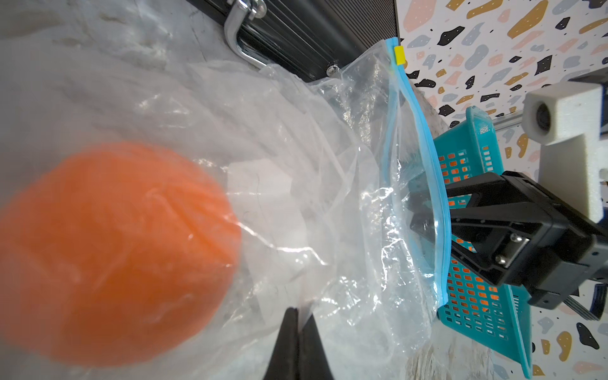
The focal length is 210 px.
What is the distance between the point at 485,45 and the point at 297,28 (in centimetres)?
49.3

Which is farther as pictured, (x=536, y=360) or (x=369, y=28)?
(x=536, y=360)

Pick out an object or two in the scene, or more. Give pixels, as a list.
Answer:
- orange (111, 250)

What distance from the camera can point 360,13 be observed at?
19.7cm

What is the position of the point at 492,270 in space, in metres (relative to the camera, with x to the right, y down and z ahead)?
(0.148, 0.053, 0.164)

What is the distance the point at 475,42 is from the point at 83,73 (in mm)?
602

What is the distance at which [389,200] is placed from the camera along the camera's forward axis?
17.0 cm

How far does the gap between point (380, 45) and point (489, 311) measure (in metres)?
0.321

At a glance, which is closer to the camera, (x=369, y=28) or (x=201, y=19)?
(x=201, y=19)

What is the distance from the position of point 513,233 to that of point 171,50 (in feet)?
0.842

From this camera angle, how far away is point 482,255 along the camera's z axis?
0.543 ft

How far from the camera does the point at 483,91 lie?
0.541 meters

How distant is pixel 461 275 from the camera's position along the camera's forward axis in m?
0.294

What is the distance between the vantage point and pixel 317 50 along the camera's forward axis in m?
0.175

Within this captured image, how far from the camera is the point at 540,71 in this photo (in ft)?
1.592

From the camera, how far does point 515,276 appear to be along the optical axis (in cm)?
15.3

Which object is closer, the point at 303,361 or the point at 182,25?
the point at 303,361

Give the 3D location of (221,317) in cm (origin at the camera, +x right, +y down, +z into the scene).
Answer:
(-4.7, 6.6, 12.6)
